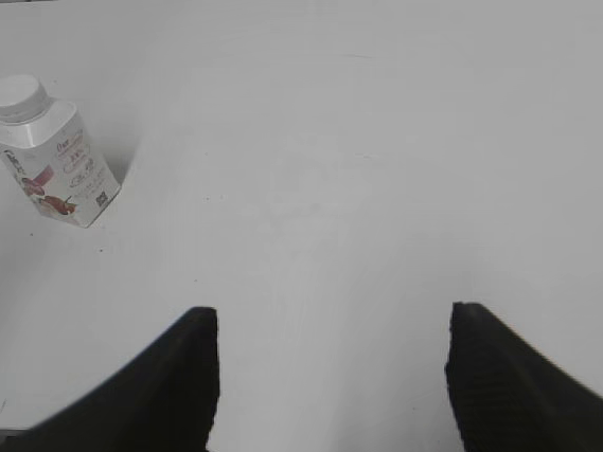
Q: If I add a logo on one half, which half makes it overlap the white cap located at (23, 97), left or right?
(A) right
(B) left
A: B
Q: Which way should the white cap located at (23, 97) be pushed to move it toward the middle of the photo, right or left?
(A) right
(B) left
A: A
